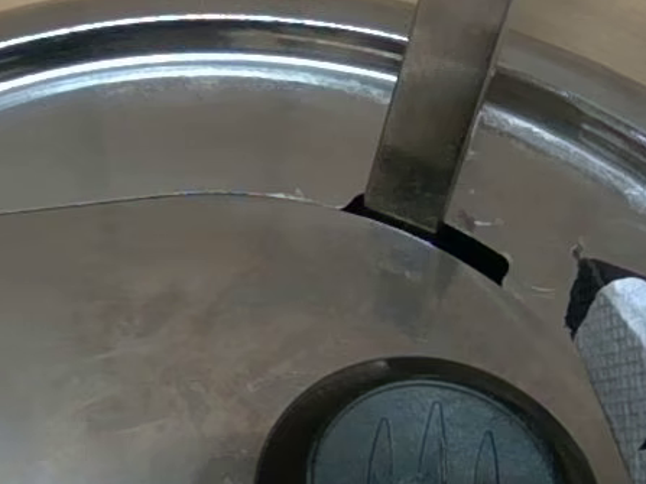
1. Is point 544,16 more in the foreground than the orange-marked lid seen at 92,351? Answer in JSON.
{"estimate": null}
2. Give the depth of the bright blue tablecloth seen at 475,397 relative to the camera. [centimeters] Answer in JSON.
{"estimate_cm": null}
3. how far away is the stainless lid seen at 140,419 from the camera in this shot
[centimeters] Answer in JSON.
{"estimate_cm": 15.0}
